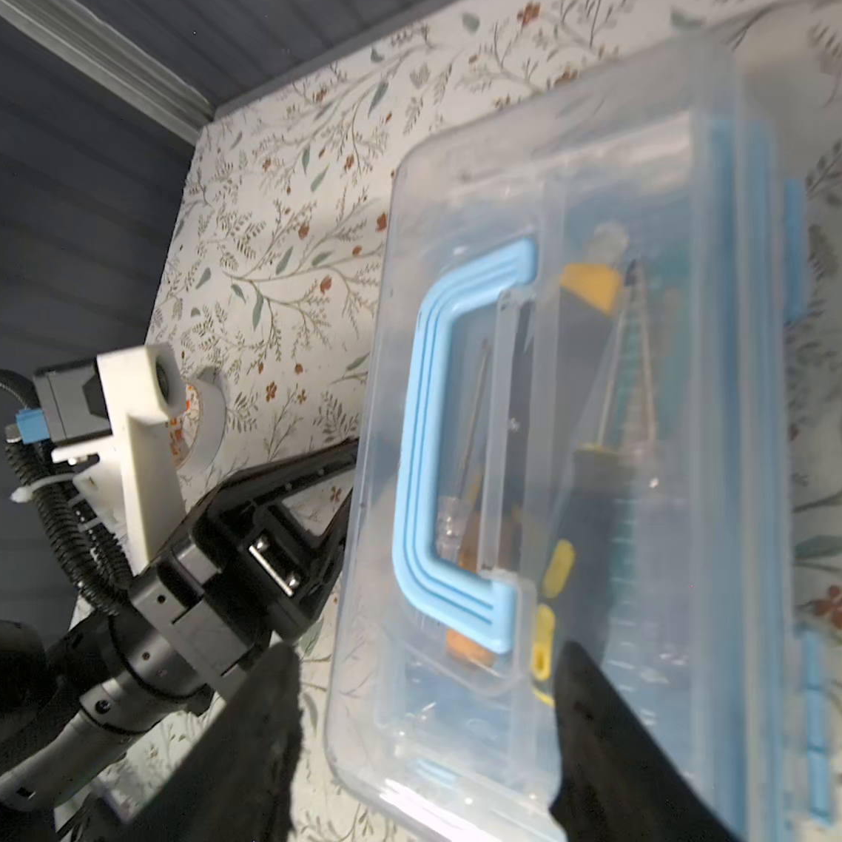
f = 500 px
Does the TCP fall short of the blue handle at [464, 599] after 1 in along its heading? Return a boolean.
true
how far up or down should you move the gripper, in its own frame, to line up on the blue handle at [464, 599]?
down 1.8 in
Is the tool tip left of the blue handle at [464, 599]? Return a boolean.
true
